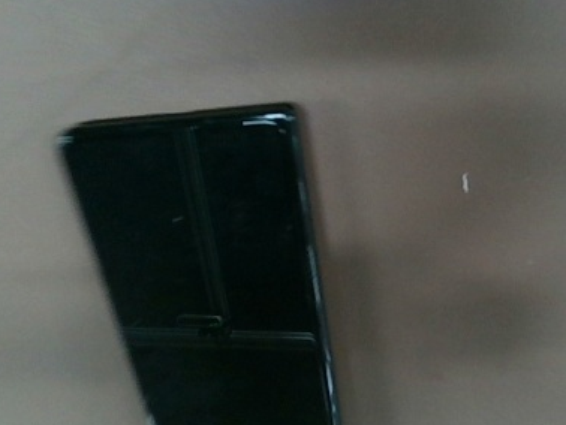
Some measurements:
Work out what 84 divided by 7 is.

84 divided by 7 is 12.

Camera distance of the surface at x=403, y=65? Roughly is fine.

6 inches.

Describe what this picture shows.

A glossy black object that looks like a smartphone lies on a plain brownish-grey surface, with reflected lines visible on it.

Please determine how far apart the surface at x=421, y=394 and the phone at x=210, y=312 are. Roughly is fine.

3 inches.

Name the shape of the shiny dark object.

A rectangle with slightly rounded corners

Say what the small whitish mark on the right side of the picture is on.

The small whitish mark is on the brownish-grey surface.

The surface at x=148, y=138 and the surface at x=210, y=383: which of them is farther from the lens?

The surface at x=210, y=383.

